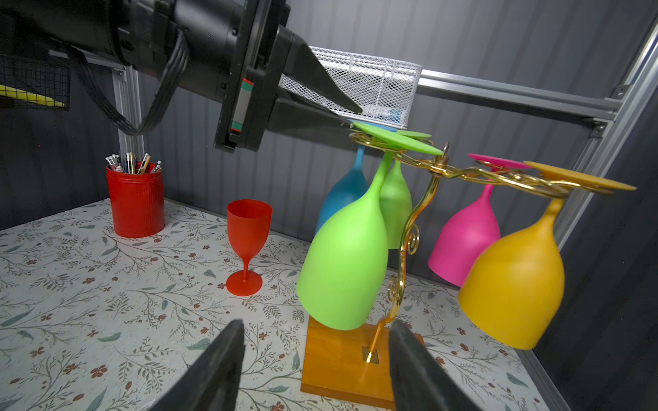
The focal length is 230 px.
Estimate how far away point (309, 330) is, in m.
0.398
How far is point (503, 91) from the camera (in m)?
0.476
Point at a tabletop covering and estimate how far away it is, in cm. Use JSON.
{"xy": [115, 307], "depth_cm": 39.4}
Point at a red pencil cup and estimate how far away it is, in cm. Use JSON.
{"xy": [135, 190], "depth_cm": 52.7}
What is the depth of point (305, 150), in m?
0.645
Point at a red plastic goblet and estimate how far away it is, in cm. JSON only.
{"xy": [247, 234], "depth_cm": 41.4}
